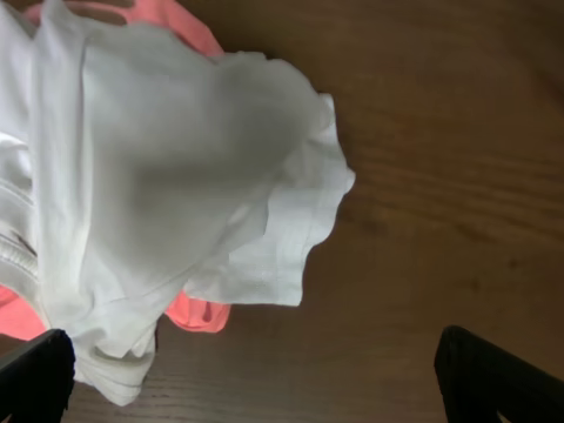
The spot at (125, 113) closer than 10 cm to the lens? Format: JSON Answer: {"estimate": false}
please estimate depth for the spot at (155, 215)
(Unit: cm) A rough figure will do. Format: JSON Answer: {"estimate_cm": 20}
Guess how far the spot at (555, 289) is from the lens. (Unit: cm) A rough figure will do. Format: JSON Answer: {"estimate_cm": 33}
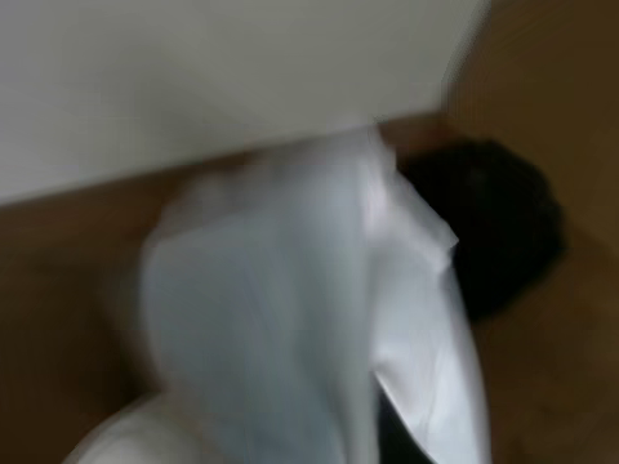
The spot at (524, 326) closer than 100 cm to the lens? Format: JSON Answer: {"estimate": true}
please estimate depth for the spot at (574, 70)
(Unit: cm) A rough figure will do. Format: JSON Answer: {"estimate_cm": 69}
Guess how far the spot at (589, 79) is from the lens. (Unit: cm) A rough figure will do. Format: JSON Answer: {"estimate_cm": 68}
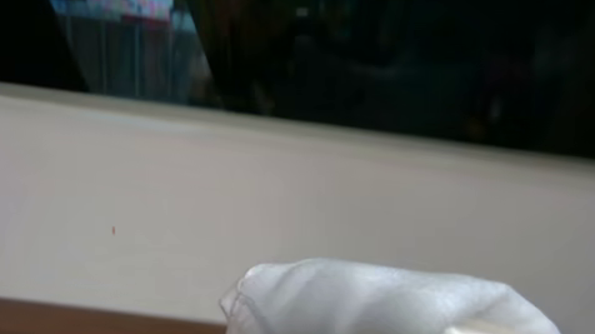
The spot at (104, 253) closer than 100 cm to the lens? Format: JSON Answer: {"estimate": true}
please estimate depth for the spot at (574, 118)
(Unit: cm) A rough figure will do. Format: JSON Answer: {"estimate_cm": 66}
Guess how far the spot at (70, 93) is from the lens. (Unit: cm) A rough figure will do. Format: JSON Answer: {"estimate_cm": 63}
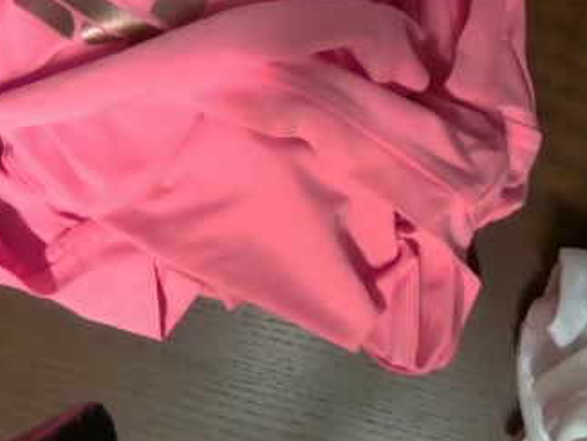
The spot at (539, 387) closer than 10 cm to the lens? Format: JSON Answer: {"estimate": false}
please estimate depth for the spot at (24, 250)
(Unit: cm) A rough figure will do. Format: JSON Answer: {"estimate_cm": 26}
Guess how far the spot at (479, 416) is from the lens. (Unit: cm) A rough figure will do. Format: JSON Answer: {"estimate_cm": 26}
